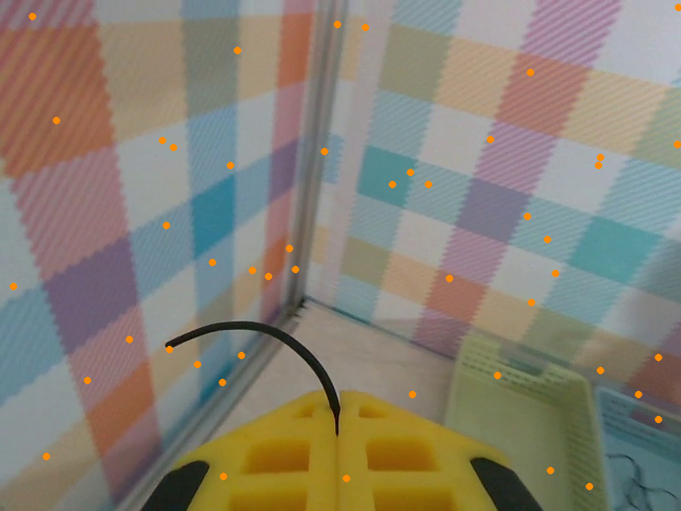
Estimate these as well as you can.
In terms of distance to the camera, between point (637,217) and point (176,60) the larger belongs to point (637,217).
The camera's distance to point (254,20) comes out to 44 cm.
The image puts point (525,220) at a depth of 62 cm.
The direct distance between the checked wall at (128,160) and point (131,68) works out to 7 cm.
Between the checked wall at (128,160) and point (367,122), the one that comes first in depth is the checked wall at (128,160).
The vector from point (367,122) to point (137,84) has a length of 38 cm.
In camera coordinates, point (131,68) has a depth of 32 cm.
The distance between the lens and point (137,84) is 34 cm.
